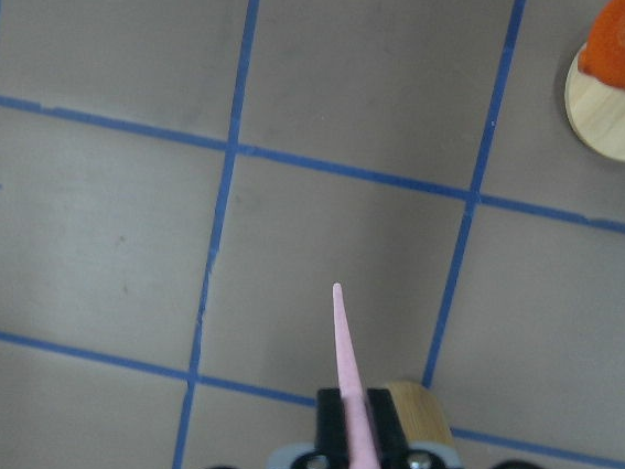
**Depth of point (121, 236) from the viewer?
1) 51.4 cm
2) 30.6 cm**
1)

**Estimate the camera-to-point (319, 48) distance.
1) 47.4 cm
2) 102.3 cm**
1)

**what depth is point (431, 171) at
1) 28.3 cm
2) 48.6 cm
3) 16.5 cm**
2)

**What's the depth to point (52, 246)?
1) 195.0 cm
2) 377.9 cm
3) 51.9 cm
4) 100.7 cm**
3)

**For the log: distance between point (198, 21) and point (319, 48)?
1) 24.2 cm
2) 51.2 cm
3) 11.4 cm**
3)

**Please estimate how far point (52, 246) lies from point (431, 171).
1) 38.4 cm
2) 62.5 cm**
1)

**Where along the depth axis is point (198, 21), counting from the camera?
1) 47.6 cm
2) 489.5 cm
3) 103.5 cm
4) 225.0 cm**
1)

